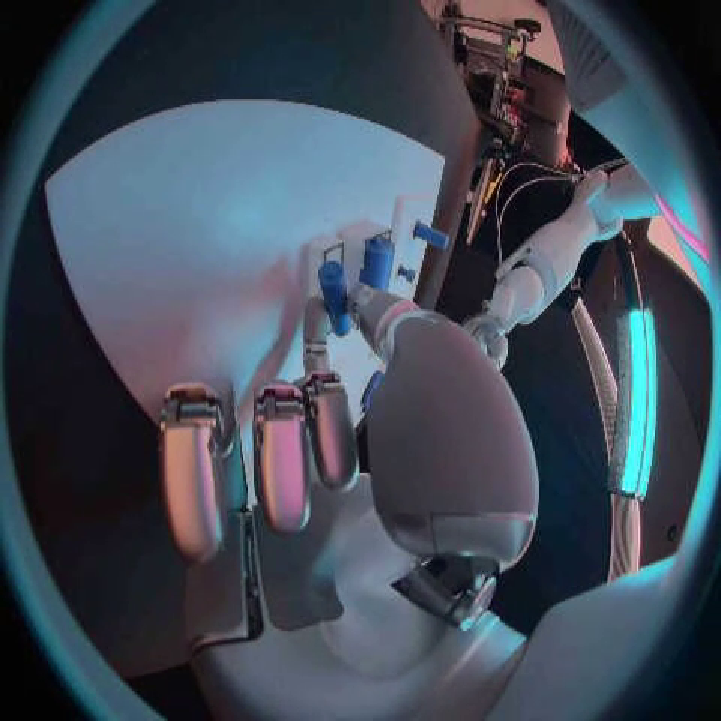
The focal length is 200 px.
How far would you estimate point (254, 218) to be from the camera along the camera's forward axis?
8.0 centimetres

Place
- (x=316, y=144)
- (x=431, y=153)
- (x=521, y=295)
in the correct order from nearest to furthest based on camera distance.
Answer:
1. (x=316, y=144)
2. (x=431, y=153)
3. (x=521, y=295)

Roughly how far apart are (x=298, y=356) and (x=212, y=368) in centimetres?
6.8

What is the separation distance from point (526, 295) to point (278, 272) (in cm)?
40.6

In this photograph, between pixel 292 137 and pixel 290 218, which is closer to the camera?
pixel 292 137

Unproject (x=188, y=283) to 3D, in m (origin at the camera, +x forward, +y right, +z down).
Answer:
(0.066, -0.071, -0.025)

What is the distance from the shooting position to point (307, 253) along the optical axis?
11.7cm

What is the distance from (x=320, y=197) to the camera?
0.347 ft

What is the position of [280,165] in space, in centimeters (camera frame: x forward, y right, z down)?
(7.7, -3.7, -7.5)

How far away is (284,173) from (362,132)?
68mm

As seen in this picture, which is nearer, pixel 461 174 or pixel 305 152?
pixel 305 152

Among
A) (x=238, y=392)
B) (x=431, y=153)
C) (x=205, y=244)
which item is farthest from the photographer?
(x=431, y=153)

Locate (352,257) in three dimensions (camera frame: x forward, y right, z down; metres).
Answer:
(0.133, -0.003, -0.056)

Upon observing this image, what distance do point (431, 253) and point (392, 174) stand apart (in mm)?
275

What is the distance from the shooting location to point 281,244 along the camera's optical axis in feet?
0.326

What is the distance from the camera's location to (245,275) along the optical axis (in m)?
0.089

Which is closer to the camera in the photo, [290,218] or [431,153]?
[290,218]

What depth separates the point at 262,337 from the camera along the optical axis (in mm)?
114

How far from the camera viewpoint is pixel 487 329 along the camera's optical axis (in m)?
0.344

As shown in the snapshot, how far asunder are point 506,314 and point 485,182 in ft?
4.949

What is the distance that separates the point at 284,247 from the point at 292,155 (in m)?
0.040

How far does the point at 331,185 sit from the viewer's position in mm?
108

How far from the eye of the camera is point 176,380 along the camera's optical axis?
0.075 meters
